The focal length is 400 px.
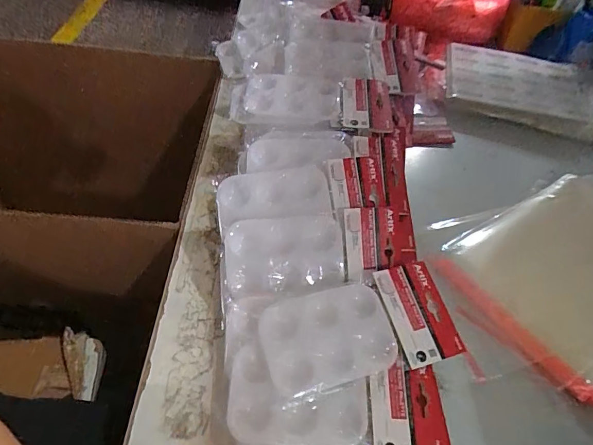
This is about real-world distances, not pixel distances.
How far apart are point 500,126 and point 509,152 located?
0.051 meters

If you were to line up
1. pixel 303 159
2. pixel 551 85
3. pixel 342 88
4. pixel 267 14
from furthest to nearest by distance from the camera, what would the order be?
pixel 267 14
pixel 551 85
pixel 342 88
pixel 303 159

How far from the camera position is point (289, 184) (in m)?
0.451

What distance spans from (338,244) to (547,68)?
2.054 ft

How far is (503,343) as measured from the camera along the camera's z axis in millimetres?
443

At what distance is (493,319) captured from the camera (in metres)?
0.461

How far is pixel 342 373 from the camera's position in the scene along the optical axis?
0.368 metres

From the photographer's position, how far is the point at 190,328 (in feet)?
1.411

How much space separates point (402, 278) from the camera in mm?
421

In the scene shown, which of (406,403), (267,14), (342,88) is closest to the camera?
(406,403)

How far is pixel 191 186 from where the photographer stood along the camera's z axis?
1.846ft

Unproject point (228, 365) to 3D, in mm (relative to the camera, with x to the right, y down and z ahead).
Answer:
(-65, 135, 383)

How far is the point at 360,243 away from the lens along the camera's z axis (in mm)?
445

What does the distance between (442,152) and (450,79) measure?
0.659 feet

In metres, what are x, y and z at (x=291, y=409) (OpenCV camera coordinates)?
(-0.005, 0.164, 0.354)

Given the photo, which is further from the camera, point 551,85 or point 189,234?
point 551,85

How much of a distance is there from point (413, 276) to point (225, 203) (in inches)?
8.51

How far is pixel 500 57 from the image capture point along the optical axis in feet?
2.522

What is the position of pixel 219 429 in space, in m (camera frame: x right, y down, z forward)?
(-0.070, 0.189, 0.369)

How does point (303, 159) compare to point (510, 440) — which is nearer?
point (510, 440)

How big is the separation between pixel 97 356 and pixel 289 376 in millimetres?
333

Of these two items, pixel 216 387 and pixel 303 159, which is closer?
pixel 216 387

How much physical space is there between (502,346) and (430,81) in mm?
536
